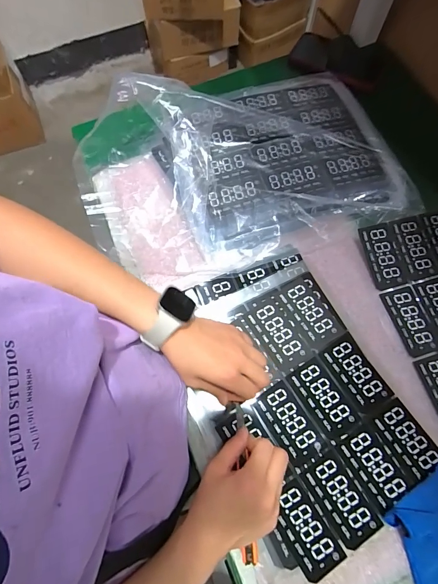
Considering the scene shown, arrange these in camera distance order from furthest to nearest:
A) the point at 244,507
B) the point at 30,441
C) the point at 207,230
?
the point at 207,230 → the point at 244,507 → the point at 30,441

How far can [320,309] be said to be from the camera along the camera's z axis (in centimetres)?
43.3

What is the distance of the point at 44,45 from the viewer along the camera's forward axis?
4.965 feet

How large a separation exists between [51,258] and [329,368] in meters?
0.340

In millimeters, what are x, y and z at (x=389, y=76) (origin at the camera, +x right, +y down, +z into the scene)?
(309, -391, 591)

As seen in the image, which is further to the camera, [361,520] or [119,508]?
[361,520]

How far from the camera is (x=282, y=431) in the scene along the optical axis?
0.387m

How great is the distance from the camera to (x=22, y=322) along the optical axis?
7.60 inches

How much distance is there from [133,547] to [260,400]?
192 millimetres

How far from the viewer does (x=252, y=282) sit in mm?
451

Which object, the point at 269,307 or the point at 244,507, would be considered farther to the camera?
the point at 269,307

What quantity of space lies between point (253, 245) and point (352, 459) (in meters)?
0.288

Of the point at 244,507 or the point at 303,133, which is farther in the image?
the point at 303,133

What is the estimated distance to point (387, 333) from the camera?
1.391 feet

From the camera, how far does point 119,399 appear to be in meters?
0.268

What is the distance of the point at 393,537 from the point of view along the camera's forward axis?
0.355 meters

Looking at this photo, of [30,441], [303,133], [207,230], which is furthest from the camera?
[303,133]

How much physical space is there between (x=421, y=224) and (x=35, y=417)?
51.6 centimetres

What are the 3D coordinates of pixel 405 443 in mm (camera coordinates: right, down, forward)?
(218, 177, 381)

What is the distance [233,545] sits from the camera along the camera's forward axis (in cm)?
30.9

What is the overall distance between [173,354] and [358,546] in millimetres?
288

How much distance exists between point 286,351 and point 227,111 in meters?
0.387

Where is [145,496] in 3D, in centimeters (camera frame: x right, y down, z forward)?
(-6.3, 17.4, 27.7)
